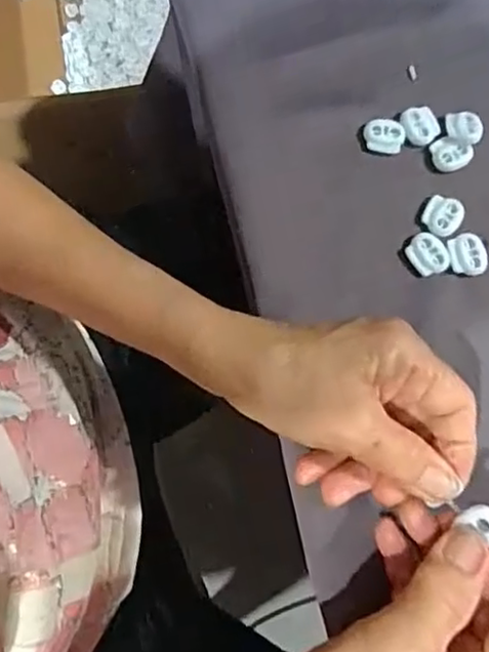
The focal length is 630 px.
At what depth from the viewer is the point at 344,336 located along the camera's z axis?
0.279 metres

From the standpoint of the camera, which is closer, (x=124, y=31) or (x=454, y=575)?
(x=454, y=575)

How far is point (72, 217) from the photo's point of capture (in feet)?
0.990

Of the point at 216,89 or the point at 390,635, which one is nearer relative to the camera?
the point at 390,635

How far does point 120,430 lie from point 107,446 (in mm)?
13

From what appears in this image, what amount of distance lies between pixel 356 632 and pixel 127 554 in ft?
0.567

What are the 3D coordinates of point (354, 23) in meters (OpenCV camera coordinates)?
(0.064, -0.178, 0.356)

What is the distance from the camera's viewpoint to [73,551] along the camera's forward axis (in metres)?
0.333

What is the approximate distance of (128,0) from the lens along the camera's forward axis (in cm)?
85.9

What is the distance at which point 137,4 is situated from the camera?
855mm

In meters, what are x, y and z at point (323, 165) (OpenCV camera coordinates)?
(0.044, -0.093, 0.360)

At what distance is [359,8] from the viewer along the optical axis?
1.167 feet

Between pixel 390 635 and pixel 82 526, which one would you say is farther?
pixel 82 526

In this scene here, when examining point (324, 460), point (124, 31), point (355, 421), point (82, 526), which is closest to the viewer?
point (355, 421)

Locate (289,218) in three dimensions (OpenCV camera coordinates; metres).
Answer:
(0.025, -0.063, 0.365)

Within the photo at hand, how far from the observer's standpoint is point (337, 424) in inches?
10.57

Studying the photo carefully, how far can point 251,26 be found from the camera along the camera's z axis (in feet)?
1.139

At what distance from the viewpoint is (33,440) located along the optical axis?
13.01 inches

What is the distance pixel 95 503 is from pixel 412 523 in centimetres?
16.0

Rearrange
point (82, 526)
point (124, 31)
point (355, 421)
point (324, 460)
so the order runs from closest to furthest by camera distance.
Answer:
point (355, 421) < point (324, 460) < point (82, 526) < point (124, 31)

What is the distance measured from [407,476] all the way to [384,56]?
22.8cm

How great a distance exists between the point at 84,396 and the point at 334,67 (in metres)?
0.240

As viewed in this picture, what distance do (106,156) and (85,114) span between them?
4.6 cm
